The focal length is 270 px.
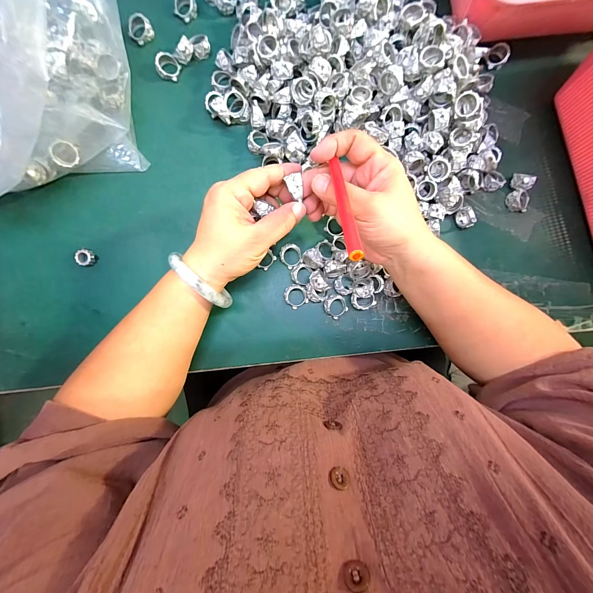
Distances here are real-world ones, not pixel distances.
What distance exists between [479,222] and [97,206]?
0.439 meters

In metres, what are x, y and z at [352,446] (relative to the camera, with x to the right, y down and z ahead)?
(0.039, 0.105, 0.190)

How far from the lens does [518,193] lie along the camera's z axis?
0.316 meters

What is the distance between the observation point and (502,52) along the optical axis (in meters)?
0.330

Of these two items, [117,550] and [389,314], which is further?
[389,314]

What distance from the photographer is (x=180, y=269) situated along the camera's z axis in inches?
8.76

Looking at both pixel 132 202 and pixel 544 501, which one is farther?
pixel 132 202

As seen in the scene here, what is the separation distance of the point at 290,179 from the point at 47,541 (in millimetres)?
284

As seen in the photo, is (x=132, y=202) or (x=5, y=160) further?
(x=132, y=202)

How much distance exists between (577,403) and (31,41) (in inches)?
18.52

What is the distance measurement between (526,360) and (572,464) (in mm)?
92

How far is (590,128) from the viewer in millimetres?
295

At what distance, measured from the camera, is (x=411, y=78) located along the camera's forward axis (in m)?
0.283

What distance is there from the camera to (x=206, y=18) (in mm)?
322

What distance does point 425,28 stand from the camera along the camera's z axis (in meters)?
0.272

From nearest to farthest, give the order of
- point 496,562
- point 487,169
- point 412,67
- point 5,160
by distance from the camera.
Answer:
point 496,562 → point 5,160 → point 412,67 → point 487,169

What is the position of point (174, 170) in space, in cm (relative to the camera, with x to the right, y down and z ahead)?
(-13.7, -14.2, 30.5)

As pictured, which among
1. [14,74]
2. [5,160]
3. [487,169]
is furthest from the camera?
[487,169]

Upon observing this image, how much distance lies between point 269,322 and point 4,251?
28.7 centimetres

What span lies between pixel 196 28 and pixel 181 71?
0.203 feet

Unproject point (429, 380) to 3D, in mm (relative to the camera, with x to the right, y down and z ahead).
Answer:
(108, 68, 220)

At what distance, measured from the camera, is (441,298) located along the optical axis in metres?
0.245

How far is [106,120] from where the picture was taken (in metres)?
0.281
